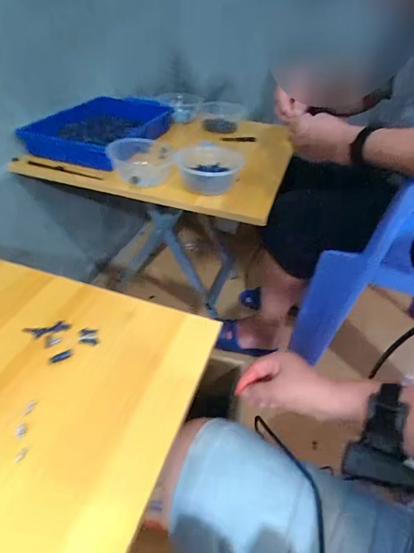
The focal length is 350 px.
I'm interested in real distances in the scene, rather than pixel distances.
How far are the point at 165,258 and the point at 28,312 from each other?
0.723 m

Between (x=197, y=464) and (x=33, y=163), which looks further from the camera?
(x=33, y=163)

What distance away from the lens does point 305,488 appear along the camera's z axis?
0.342 m

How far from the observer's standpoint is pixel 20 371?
1.217 ft

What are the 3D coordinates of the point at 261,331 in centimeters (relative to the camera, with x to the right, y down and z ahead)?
(14.6, 14.7, 95.1)

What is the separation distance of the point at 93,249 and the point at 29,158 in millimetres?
411

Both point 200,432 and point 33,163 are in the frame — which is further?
point 33,163

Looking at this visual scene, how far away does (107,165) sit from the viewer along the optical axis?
2.273 feet

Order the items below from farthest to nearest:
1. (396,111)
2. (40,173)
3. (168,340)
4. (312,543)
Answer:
(40,173) → (396,111) → (168,340) → (312,543)

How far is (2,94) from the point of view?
638 mm

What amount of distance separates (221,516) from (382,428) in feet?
0.586

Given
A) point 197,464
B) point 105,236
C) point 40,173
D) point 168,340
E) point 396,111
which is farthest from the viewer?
point 105,236

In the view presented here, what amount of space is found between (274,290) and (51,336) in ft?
1.907

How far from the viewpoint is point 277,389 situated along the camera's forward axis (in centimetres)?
39.8

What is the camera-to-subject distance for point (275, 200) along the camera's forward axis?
732 millimetres

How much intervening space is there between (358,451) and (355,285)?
38.8cm

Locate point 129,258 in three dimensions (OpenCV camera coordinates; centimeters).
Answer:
(-24.8, -5.9, 113.0)

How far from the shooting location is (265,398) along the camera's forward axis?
40.9 cm

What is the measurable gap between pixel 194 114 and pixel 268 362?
2.250ft

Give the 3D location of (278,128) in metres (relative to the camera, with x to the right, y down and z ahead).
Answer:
(0.169, -0.346, 0.830)

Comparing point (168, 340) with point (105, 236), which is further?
point (105, 236)

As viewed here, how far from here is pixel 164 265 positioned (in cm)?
114.5

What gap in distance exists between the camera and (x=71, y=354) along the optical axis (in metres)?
0.392
